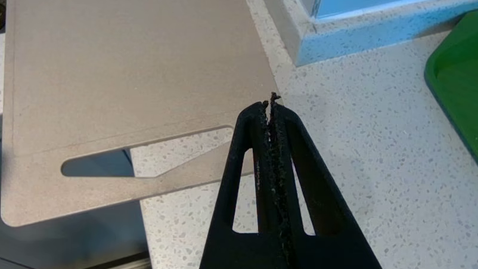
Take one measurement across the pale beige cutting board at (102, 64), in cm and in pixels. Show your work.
True size ≈ 25.1 cm
Edge pixels: (5, 79), (259, 40)
Apparent size = √((259 - 5)² + (79 - 40)²) = 257 px
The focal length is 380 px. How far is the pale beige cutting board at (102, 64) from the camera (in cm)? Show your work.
Depth = focal length · true size / apparent size = 380 · 25.1 / 257 = 37.1 cm
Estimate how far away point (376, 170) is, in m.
0.325
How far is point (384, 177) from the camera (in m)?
0.322
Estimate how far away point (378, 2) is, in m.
0.344
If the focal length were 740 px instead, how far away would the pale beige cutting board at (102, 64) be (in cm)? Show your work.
Depth = focal length · true size / apparent size = 740 · 25.1 / 257 = 72.3 cm
